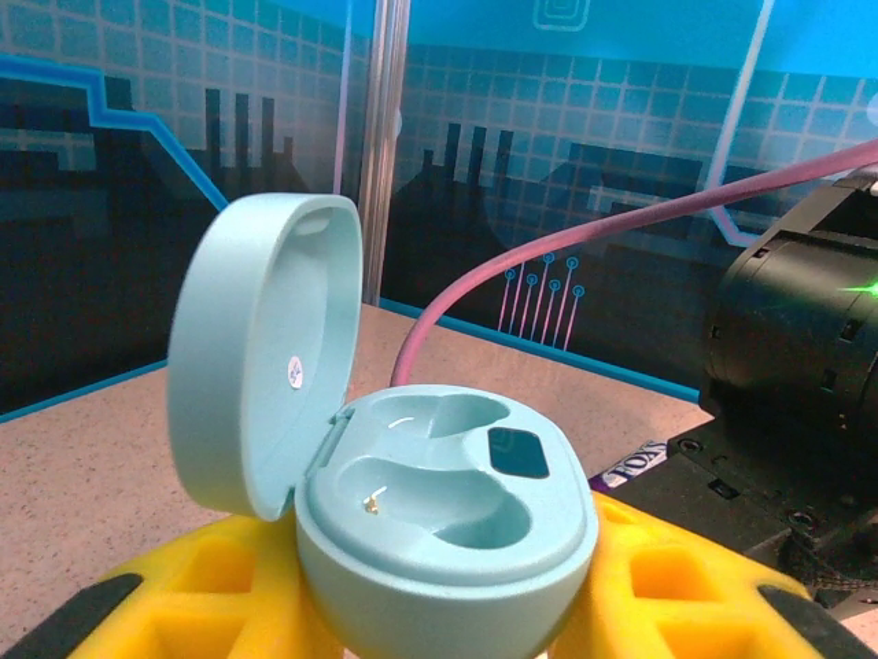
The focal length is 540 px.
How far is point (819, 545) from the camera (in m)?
0.138
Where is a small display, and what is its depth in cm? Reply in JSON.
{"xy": [516, 449], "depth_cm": 8.1}
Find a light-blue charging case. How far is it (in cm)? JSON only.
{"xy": [446, 518], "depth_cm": 7.2}
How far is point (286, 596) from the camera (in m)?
0.058
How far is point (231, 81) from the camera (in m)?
0.616
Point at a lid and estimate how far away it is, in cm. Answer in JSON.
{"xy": [272, 356], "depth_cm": 7.3}
